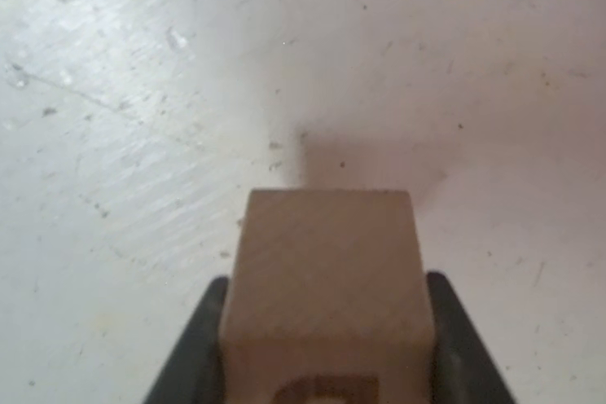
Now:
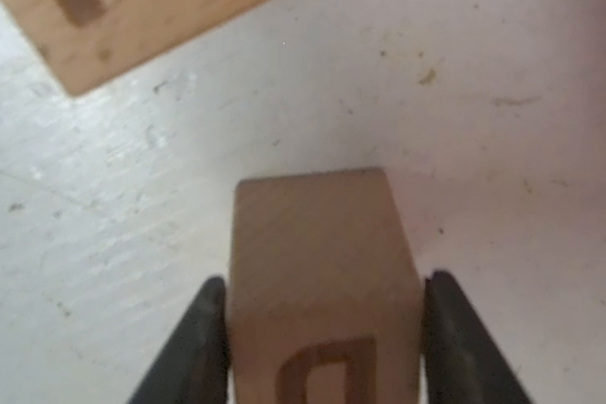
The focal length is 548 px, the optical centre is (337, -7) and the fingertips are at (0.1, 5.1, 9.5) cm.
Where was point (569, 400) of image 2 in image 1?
[594, 295]
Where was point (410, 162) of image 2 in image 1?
[426, 57]
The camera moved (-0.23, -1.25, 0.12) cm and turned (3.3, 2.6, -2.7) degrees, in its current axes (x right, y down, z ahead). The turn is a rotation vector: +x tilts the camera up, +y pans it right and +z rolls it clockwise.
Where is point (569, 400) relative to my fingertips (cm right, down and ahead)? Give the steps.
Same point in image 1: (594, 295)
Lens distortion: small, but non-square pixels can throw off triangulation
Estimated depth ≈ 13.9 cm
Right of the camera ≈ 5.9 cm
Down from the camera ≈ 9.6 cm
Offset = (right, down, depth) - fingertips = (5.9, 9.6, 13.9) - (0.1, 5.1, 9.5) = (5.8, 4.5, 4.4) cm
Between the fingers? no
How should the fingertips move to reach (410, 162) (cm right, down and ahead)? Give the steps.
Same point in image 1: (426, 57)
Lens distortion: small, but non-square pixels can throw off triangulation
Estimated depth ≈ 11.0 cm
Right of the camera ≈ 1.5 cm
Down from the camera ≈ 3.2 cm
Offset = (right, down, depth) - fingertips = (1.5, 3.2, 11.0) - (0.1, 5.1, 9.5) = (1.4, -1.9, 1.5) cm
Between the fingers? no
